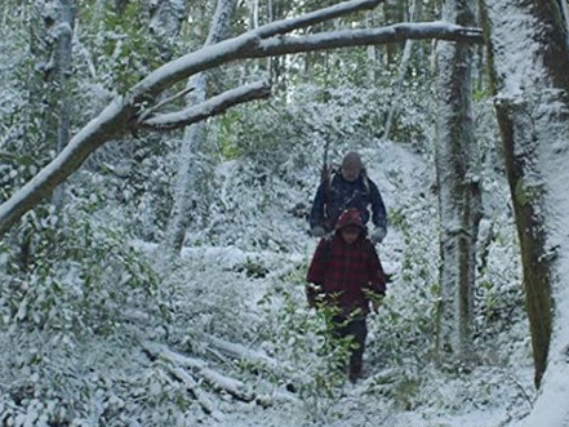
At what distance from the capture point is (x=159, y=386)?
19.4 ft

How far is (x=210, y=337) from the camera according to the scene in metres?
7.63

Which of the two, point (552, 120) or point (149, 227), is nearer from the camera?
point (552, 120)

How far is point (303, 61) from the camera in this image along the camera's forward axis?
101 feet

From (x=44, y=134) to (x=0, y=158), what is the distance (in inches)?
15.2

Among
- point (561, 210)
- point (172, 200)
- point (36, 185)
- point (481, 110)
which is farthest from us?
point (481, 110)

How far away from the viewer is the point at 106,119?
14.5 ft

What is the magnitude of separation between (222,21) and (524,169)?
6.79 m

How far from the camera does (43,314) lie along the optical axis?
5.74 metres

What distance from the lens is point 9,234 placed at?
638cm

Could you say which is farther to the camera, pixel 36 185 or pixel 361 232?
pixel 361 232

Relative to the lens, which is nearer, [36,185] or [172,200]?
[36,185]

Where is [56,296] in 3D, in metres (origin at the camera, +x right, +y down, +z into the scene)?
(-1.58, 0.57, 5.77)

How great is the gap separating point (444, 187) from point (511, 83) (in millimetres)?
3791

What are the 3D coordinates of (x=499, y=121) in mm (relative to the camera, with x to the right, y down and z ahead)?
(952, -405, 3529)

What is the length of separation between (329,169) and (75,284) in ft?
9.58

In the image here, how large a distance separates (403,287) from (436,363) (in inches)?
73.0

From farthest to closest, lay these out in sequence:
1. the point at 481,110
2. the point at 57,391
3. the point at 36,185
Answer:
the point at 481,110, the point at 57,391, the point at 36,185

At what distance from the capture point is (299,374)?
613 cm

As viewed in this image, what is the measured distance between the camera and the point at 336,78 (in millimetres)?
16147

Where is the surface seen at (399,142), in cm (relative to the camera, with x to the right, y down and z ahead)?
(243, -150, 1702)

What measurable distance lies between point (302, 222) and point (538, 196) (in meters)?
10.8

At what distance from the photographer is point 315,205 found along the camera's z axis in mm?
7705
